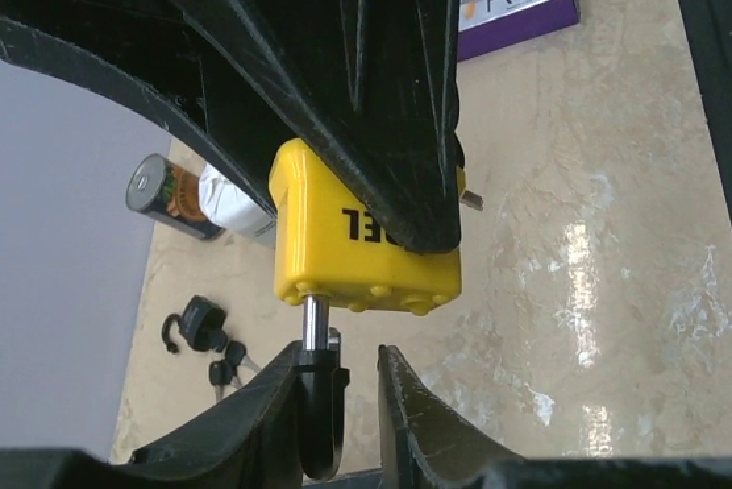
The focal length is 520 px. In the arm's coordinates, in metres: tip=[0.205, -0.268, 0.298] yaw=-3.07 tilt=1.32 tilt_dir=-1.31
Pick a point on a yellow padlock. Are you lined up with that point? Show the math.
Yellow padlock: at (336, 255)
Spot straight below the gripper: (593, 438)
Gap right in the image ~ 0.026 m (measured parallel to the ground, though from here the point appears left of the landing spot)
Gap up in the image ~ 0.011 m
Image right, in the arm's axes = (cos(yaw), sin(yaw)) = (cos(-3.07), sin(-3.07)) = (-0.997, -0.072)
Image up, in the arm's axes = (-sin(yaw), cos(yaw)) = (0.072, -0.997)
Move = gap right * image right + gap up * image up = 0.026 * (-0.997, -0.072) + 0.011 * (0.072, -0.997) = (-0.025, -0.013) m
Target = tip + move = (0.205, -0.268) + (-0.025, -0.013) = (0.180, -0.281) m
Length of the move = sqrt((-0.025)**2 + (-0.013)**2) = 0.028 m
Lined up (within 0.02 m)? 0.028 >= 0.02, so no
